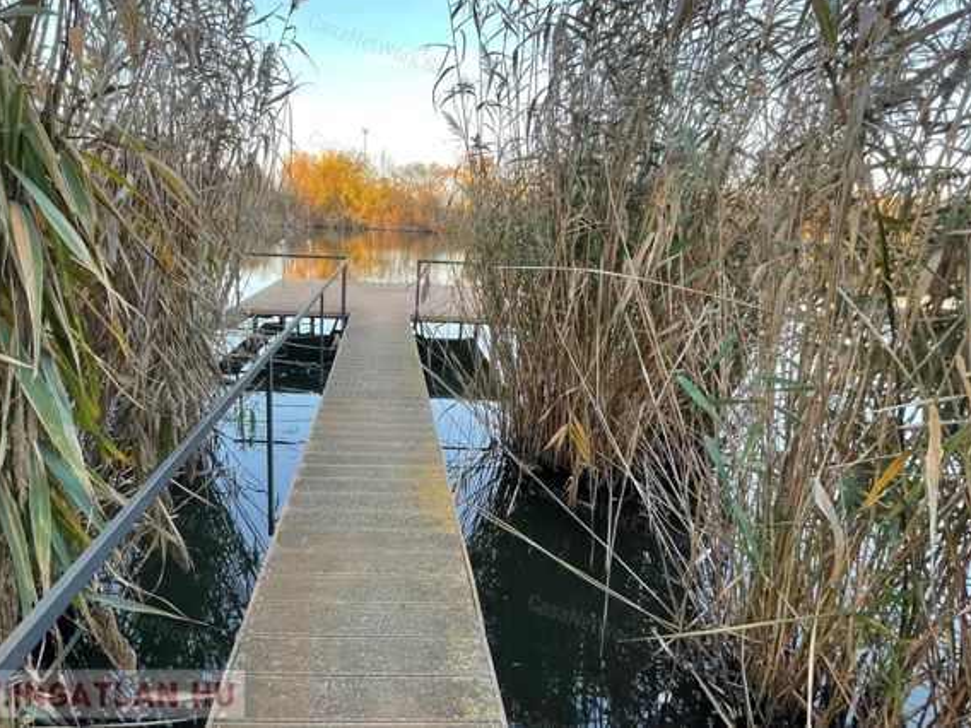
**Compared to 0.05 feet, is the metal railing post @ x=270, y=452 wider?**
Yes

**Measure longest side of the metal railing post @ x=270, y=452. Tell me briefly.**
close to 3.1 feet

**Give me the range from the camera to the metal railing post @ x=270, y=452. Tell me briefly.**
Roughly 12.5 feet.

